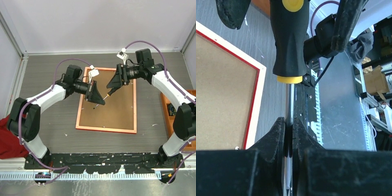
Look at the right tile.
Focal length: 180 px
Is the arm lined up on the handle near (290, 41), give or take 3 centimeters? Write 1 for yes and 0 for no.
0
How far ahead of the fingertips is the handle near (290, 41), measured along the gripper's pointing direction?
0.3 inches
